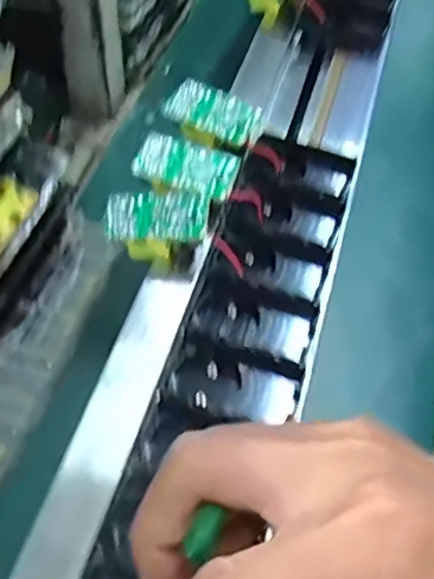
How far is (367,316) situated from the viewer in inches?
18.98

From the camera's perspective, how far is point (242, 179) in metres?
0.443

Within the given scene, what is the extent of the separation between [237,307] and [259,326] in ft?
0.057

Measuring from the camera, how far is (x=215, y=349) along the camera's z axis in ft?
1.234

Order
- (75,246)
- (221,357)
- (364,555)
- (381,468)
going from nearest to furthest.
(364,555) → (381,468) → (221,357) → (75,246)

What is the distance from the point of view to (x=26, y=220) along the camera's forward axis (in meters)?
0.421

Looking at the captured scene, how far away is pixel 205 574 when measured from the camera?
192 mm

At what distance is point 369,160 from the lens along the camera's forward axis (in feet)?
1.860

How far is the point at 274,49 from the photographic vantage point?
1.955ft

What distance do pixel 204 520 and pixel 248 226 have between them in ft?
0.805

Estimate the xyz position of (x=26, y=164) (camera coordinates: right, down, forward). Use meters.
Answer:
(-0.130, -0.085, 0.454)

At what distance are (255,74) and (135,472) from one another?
1.348ft

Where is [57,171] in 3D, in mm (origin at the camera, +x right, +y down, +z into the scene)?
(-108, -80, 451)

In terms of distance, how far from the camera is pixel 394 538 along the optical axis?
18.3 centimetres

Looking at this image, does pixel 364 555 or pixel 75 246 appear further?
pixel 75 246

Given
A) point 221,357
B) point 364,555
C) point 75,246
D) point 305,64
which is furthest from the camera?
point 305,64

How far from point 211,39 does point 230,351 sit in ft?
1.680

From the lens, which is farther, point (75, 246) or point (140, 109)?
point (140, 109)

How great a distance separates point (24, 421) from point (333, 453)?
25.6 centimetres

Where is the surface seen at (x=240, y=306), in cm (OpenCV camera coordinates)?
(1.4, 1.0, 40.4)

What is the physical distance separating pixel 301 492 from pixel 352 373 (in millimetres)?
289

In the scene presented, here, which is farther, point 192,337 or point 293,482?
point 192,337

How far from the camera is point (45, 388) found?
42.4 cm
